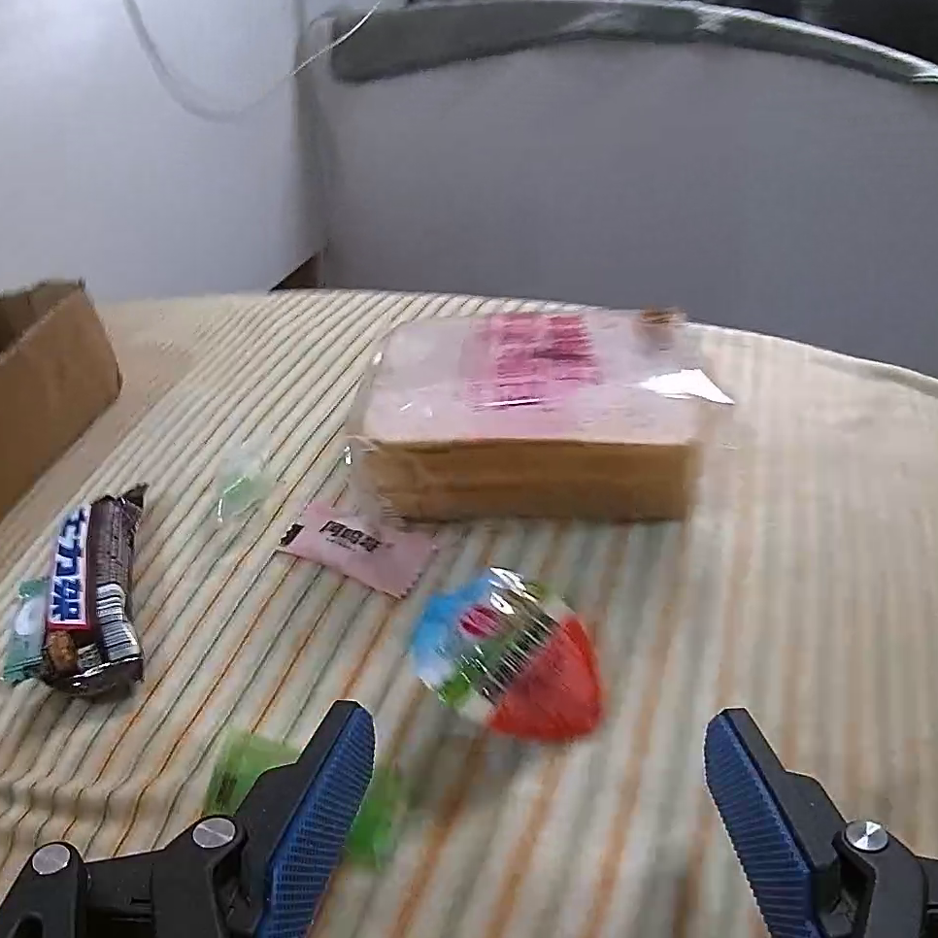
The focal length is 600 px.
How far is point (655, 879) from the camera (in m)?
0.115
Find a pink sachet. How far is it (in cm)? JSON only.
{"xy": [357, 544], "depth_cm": 17.7}
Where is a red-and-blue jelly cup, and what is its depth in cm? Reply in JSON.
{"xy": [513, 659], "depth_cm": 13.6}
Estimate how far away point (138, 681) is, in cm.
14.2
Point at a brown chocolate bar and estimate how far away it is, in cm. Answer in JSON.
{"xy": [89, 590], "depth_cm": 14.7}
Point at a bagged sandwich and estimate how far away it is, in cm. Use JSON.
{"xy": [541, 422], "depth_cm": 16.4}
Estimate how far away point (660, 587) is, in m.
0.168
